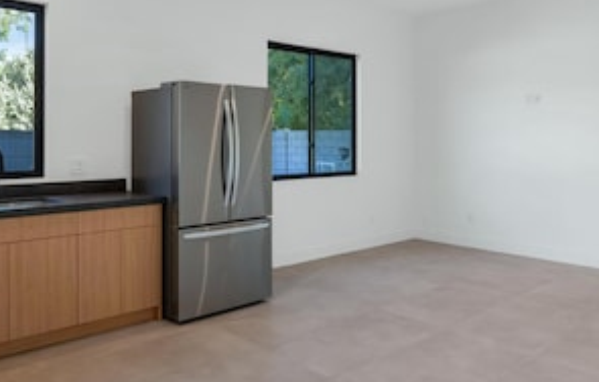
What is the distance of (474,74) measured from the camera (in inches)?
263

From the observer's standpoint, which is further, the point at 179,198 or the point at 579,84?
the point at 579,84

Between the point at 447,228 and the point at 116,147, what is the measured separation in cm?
453

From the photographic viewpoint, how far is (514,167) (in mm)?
6444

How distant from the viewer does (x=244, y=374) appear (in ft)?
10.3

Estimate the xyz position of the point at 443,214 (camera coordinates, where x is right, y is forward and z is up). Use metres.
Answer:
(1.83, 7.17, -0.27)

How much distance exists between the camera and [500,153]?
6.55m

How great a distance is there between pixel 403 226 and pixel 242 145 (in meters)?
3.66

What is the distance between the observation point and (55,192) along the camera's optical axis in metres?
3.86

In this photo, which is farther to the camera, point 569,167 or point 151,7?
point 569,167

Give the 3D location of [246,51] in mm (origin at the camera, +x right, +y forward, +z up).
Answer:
(-539, 5201, 1390)

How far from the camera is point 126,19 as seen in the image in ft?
13.9

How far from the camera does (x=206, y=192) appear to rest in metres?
4.02

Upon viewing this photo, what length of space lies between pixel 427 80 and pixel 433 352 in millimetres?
4459

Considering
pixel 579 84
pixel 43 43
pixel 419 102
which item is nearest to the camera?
pixel 43 43

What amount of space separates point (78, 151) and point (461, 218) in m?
4.81

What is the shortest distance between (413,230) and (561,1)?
328cm

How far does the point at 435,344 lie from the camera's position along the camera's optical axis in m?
3.69

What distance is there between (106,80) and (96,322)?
6.06ft

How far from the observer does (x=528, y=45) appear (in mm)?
6197

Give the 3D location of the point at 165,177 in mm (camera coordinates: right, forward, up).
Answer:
(-1009, 3928, 109)

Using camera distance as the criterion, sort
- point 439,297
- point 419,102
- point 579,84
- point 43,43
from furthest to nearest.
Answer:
point 419,102, point 579,84, point 439,297, point 43,43
